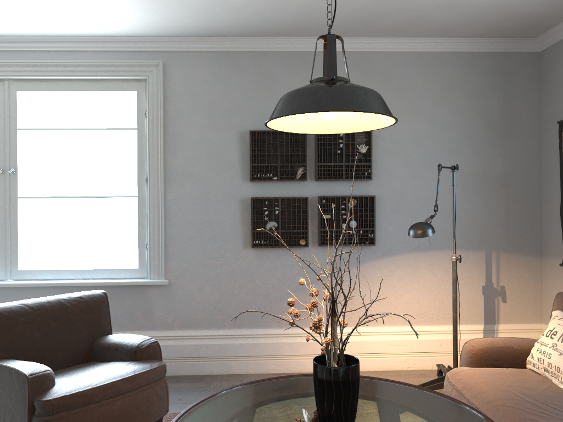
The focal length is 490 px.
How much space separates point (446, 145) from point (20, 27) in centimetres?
349

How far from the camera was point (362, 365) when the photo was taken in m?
4.01

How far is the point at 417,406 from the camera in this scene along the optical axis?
210 centimetres

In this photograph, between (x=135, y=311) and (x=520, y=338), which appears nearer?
(x=520, y=338)

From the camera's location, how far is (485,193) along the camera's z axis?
161 inches

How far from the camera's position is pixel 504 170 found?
4105 millimetres

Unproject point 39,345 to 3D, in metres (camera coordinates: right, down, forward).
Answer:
(-1.45, 0.83, 2.92)

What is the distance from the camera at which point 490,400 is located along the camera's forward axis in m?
2.34

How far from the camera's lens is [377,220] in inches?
160

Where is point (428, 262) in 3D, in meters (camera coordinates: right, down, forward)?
(1.23, 0.46, 4.08)

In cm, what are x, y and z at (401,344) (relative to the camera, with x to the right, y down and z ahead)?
(99, 113, 403)

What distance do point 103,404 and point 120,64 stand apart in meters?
2.64

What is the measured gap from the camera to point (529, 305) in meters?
4.11

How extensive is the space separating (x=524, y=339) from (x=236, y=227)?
222 cm

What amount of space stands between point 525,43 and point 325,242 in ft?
7.73

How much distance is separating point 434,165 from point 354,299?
1.31 meters

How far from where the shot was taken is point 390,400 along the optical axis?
2.16 m

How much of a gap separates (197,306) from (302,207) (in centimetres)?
118

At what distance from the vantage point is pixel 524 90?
4.12 metres

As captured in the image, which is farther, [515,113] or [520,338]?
[515,113]

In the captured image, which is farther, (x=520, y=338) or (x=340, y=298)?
(x=340, y=298)
